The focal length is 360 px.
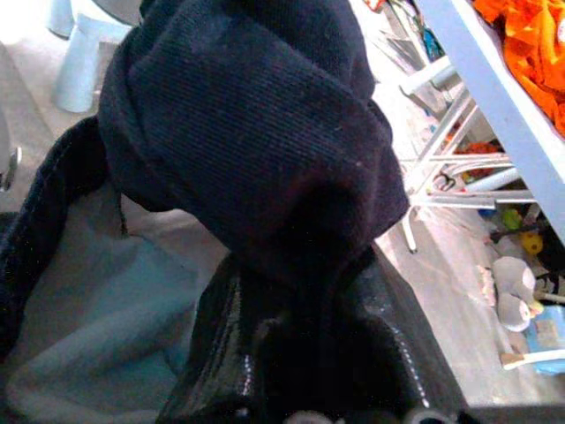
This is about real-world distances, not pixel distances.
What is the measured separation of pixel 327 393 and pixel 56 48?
42.34 inches

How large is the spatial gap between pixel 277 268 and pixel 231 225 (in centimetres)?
1.1

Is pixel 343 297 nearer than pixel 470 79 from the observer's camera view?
Yes

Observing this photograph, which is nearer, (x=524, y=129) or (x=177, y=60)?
(x=177, y=60)

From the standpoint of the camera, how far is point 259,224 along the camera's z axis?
6.0 cm

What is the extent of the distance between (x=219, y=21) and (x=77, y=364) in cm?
7.5

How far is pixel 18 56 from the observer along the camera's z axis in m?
0.822

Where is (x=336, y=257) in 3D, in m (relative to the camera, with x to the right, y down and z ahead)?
(0.009, 0.009, 0.063)

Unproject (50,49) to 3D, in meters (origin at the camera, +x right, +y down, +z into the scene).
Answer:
(-0.565, -0.379, 0.870)

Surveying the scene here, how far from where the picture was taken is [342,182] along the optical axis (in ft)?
0.197

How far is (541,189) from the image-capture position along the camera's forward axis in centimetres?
49.8

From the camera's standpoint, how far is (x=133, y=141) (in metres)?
0.064

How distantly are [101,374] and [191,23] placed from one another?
2.89 inches

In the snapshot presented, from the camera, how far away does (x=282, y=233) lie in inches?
2.50

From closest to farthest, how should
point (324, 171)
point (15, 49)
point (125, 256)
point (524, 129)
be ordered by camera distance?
point (324, 171)
point (125, 256)
point (524, 129)
point (15, 49)

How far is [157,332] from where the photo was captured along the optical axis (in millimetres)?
85

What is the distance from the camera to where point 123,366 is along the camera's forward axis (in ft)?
0.257

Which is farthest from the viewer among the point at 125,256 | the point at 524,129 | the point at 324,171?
the point at 524,129

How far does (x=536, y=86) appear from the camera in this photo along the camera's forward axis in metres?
0.523

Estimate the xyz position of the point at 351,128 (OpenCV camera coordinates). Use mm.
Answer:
(12, -13, 62)

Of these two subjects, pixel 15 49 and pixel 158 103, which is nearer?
pixel 158 103

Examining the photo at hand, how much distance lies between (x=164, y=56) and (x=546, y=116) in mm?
652
